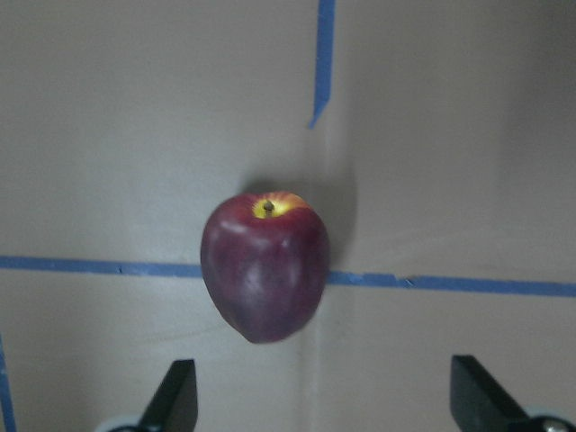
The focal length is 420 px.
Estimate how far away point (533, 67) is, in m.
0.228
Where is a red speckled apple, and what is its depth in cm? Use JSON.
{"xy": [265, 251], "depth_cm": 21.8}
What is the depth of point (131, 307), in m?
0.278
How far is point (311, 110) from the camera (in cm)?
24.2
